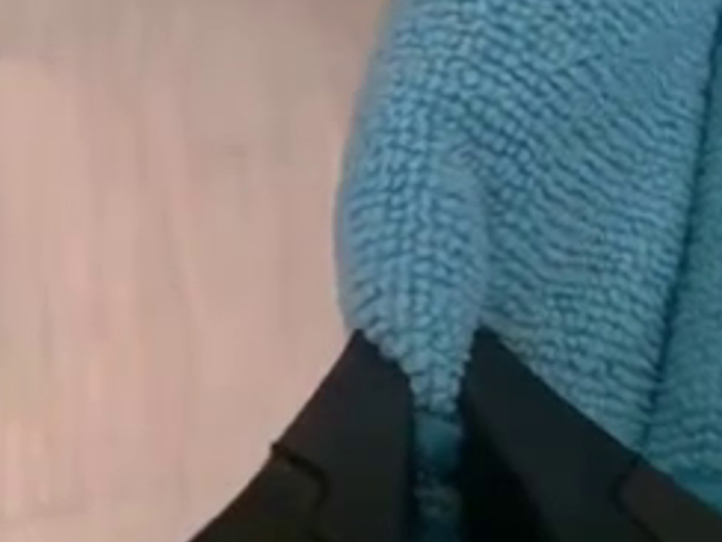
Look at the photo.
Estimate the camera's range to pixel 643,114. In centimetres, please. 11.5
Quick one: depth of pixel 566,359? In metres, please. 0.110
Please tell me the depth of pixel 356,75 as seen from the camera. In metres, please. 0.172
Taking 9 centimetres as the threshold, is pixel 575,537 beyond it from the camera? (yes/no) No.
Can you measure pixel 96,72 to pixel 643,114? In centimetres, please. 12.4
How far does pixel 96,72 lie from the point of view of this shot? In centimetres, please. 19.8
